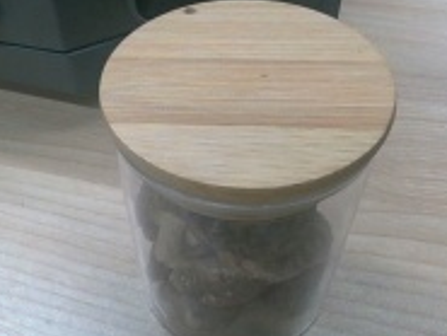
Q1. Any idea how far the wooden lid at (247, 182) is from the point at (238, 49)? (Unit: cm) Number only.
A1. 3.9

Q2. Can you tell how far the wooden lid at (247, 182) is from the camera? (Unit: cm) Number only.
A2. 9.5

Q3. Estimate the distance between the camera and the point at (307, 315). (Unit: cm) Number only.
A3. 15.2

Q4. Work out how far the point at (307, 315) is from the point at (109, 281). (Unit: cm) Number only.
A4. 6.5

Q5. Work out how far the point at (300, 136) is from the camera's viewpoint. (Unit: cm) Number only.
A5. 10.3

